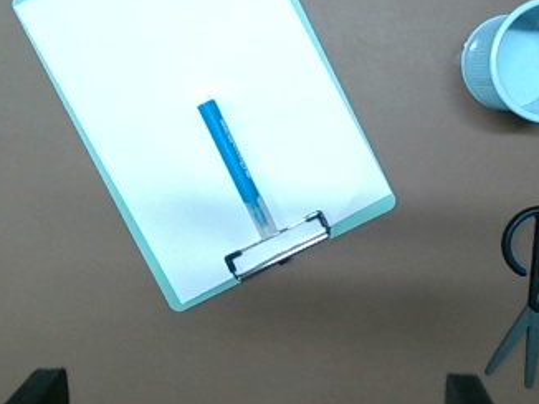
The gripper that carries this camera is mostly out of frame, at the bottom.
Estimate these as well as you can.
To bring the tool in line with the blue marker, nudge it left.
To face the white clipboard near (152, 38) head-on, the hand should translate twelve centimetres to the left and twelve centimetres up.
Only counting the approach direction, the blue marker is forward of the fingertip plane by thirty-eight centimetres.
